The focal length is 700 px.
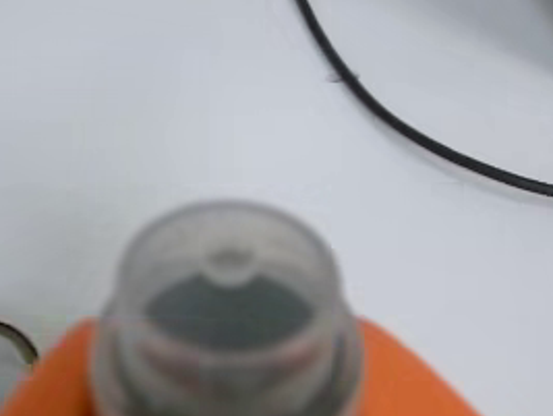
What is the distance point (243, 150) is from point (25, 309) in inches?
4.62

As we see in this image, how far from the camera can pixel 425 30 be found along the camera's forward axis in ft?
1.290

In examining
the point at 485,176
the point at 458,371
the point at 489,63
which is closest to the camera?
the point at 458,371

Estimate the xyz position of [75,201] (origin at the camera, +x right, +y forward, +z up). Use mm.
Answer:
(-83, 285, 2)

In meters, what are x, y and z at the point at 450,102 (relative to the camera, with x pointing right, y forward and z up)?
(0.087, 0.359, 0.053)

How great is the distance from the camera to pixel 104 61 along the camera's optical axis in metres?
0.337

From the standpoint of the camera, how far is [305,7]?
15.13 inches

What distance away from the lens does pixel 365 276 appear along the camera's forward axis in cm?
28.7

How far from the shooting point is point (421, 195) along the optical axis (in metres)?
0.318

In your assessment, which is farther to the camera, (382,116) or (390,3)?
(390,3)

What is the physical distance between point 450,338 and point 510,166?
0.102m

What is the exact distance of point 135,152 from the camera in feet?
1.003

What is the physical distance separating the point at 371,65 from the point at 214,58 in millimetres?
83

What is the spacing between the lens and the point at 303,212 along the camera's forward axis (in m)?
0.301

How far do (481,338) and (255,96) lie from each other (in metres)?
0.148

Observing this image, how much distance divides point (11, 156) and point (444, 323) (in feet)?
0.622

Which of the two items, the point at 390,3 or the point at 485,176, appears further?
the point at 390,3

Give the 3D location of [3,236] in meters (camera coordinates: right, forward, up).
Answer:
(-0.107, 0.270, -0.011)

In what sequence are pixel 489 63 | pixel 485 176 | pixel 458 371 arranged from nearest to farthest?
pixel 458 371 → pixel 485 176 → pixel 489 63

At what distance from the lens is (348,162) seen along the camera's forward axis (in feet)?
1.059

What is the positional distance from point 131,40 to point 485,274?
201 mm

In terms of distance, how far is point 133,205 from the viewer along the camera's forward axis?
0.948ft
